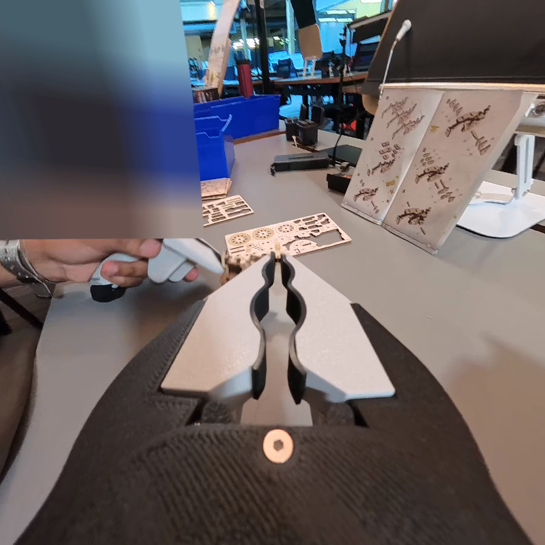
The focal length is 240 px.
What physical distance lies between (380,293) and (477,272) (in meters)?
0.113

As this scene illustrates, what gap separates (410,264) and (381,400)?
0.267 metres

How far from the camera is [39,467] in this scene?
0.558 feet

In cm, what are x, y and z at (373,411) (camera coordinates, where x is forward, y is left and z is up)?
(5.9, -2.5, -3.4)

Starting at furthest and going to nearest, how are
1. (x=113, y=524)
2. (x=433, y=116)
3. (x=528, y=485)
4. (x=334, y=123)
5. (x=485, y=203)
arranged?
1. (x=334, y=123)
2. (x=485, y=203)
3. (x=433, y=116)
4. (x=528, y=485)
5. (x=113, y=524)

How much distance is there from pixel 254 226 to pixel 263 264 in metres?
0.289

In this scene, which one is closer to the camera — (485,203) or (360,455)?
(360,455)

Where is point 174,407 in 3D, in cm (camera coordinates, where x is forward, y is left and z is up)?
(6.0, 2.4, -3.3)

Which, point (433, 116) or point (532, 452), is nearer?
point (532, 452)

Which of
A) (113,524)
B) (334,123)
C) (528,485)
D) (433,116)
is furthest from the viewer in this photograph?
(334,123)

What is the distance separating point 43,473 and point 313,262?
29.1 centimetres

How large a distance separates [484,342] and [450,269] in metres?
0.097

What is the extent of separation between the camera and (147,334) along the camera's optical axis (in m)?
0.250

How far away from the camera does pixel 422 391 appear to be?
2.46 inches

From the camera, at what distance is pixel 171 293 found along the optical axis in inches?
11.54

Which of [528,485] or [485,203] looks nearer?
[528,485]

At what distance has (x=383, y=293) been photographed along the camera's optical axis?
256 millimetres

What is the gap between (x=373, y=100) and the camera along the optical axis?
1.283 ft

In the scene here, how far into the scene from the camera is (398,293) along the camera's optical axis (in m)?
0.254

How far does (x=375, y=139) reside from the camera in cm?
35.7

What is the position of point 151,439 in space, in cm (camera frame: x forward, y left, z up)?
(5.4, 2.7, -3.7)

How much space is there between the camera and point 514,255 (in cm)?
27.8
